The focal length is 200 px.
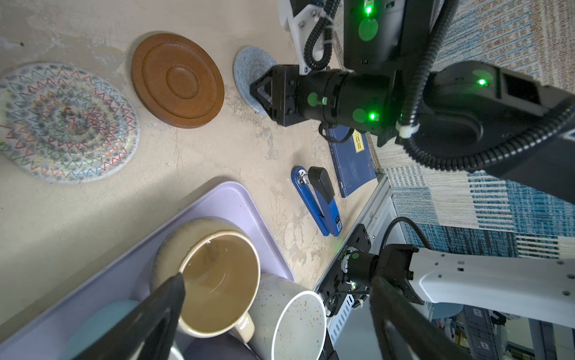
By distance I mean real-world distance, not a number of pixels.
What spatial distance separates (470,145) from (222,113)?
0.895 feet

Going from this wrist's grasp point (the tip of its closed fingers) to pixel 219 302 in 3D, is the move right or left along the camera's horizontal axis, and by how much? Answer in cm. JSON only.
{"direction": "left", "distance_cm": 6.0}

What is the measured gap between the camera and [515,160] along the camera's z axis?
0.502 feet

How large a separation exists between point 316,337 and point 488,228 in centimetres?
55.4

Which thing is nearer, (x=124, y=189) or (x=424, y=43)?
(x=424, y=43)

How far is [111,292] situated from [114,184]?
100 mm

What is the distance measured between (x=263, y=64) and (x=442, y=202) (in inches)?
22.70

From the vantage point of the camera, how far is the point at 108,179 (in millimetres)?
205

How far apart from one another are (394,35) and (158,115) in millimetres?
243

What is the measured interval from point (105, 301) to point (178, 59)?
25.9cm

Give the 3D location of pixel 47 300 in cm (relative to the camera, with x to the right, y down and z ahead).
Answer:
(-20.0, 10.2, 17.4)

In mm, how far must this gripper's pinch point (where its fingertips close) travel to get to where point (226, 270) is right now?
154

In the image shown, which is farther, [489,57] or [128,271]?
[489,57]

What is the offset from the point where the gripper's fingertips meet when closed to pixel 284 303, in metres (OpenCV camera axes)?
(0.006, 0.081, 0.125)

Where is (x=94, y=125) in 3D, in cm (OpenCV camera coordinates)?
(-18.0, -4.5, 19.7)

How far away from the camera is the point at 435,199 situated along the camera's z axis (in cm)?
56.0

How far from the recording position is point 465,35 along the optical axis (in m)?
0.377

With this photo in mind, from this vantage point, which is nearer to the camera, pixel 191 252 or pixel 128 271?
pixel 191 252

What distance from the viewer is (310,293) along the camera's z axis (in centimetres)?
24.6

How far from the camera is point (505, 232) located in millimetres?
491

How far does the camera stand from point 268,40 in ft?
1.165

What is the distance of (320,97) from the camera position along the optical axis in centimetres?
23.7

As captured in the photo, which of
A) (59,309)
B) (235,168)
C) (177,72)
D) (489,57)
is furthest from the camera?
(489,57)

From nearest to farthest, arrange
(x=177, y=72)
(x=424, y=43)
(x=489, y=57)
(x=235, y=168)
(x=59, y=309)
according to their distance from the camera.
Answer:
(x=424, y=43)
(x=59, y=309)
(x=177, y=72)
(x=235, y=168)
(x=489, y=57)

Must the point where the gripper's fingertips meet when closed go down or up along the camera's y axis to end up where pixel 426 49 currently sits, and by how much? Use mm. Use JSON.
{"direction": "up", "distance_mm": 140}

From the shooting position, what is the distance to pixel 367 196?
0.533 m

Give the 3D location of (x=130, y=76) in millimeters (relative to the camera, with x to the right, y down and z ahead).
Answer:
(-165, -104, 225)
